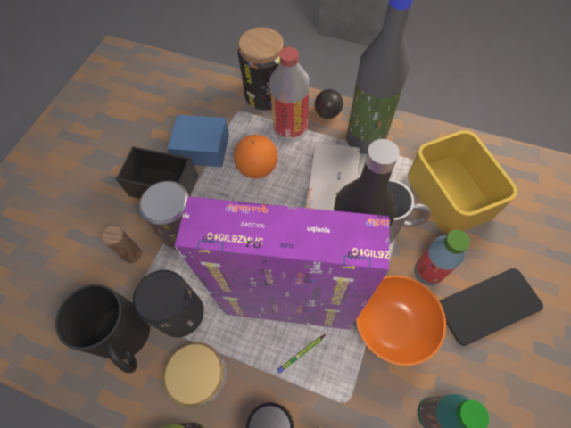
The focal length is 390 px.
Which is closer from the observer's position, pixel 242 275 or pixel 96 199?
pixel 242 275

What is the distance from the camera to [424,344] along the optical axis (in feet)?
1.868

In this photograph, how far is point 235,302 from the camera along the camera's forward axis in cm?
53.1

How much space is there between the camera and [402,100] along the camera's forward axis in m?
1.802

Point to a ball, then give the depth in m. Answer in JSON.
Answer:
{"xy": [328, 103], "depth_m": 0.739}

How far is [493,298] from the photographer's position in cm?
60.8

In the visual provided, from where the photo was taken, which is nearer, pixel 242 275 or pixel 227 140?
pixel 242 275

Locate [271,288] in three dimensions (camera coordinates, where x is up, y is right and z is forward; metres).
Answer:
(-0.085, -0.016, 0.445)

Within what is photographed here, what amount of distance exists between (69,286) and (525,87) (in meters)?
2.010

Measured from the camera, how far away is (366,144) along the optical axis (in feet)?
2.350

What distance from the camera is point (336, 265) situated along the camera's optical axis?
350 mm

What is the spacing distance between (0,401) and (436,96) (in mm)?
2061

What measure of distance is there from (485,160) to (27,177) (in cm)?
83.0

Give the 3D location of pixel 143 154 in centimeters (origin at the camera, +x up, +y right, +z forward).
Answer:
(10.7, -25.6, 70.3)

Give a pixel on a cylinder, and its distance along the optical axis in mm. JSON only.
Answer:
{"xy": [121, 243], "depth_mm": 595}

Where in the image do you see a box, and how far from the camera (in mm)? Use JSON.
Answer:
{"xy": [200, 139], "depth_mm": 710}

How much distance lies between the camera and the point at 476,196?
69.4 centimetres

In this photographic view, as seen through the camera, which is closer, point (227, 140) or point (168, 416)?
point (168, 416)

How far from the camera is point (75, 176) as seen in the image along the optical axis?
29.08 inches

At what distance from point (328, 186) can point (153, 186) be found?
29.0 centimetres
